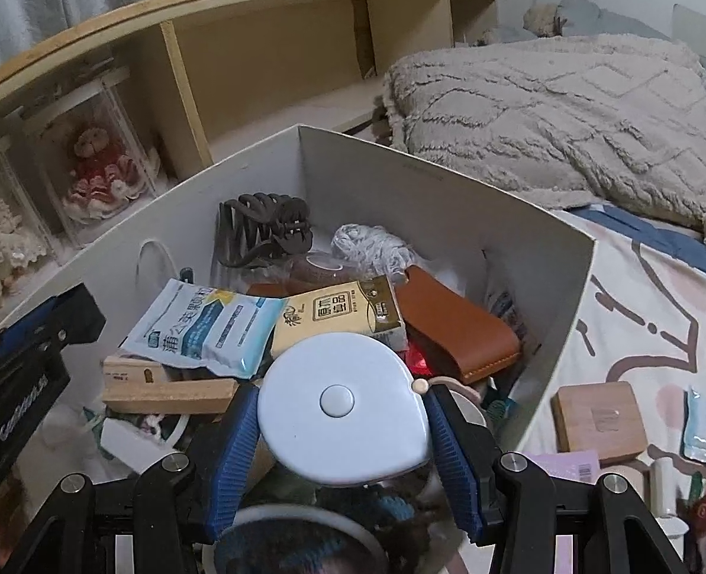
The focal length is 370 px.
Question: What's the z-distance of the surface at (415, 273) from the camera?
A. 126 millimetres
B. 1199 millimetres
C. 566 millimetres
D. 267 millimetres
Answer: D

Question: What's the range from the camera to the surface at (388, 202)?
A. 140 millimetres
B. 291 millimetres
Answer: B

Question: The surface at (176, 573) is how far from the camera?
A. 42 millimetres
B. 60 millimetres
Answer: A

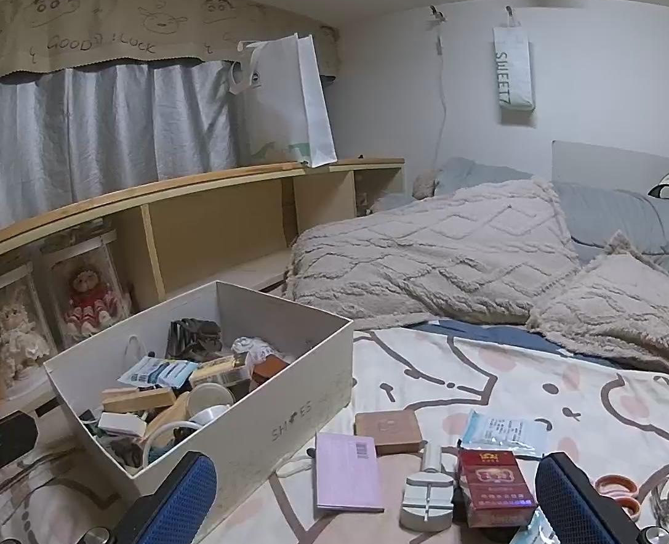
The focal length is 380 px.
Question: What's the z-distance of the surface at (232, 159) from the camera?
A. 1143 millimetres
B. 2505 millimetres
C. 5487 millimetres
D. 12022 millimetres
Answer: A

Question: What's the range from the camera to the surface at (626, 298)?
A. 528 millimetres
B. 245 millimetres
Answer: A

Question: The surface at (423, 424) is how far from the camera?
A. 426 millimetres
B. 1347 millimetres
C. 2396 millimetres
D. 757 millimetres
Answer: A

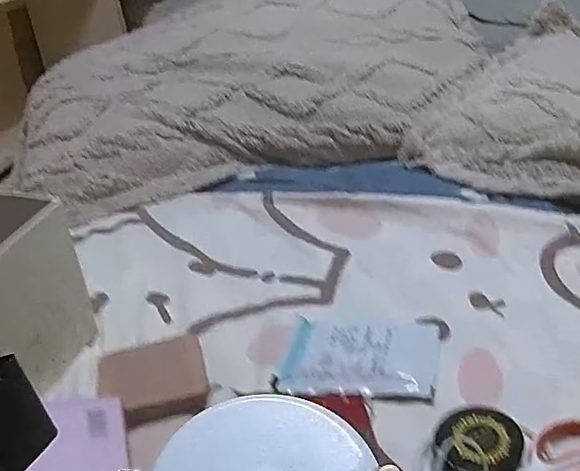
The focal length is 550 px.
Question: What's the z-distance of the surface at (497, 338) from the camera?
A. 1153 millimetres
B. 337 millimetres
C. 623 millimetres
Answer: B

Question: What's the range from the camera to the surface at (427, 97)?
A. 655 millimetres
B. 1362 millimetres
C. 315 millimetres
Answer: A

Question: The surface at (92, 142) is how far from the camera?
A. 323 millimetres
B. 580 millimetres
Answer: B

